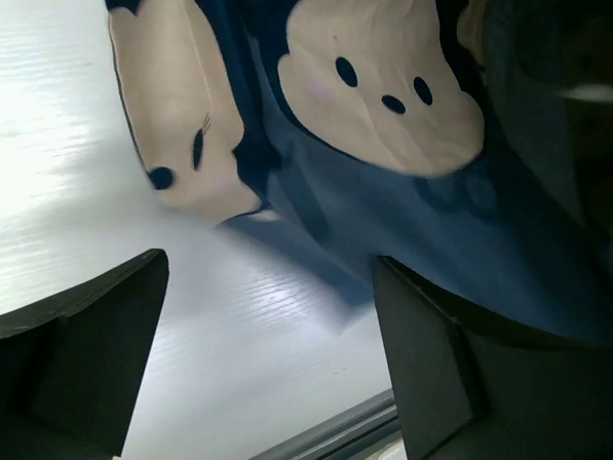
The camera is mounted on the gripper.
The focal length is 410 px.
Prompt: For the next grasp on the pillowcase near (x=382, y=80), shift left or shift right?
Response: right

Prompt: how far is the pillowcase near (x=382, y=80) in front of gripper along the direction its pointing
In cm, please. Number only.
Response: 14.8

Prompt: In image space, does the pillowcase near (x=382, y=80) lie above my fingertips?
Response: yes

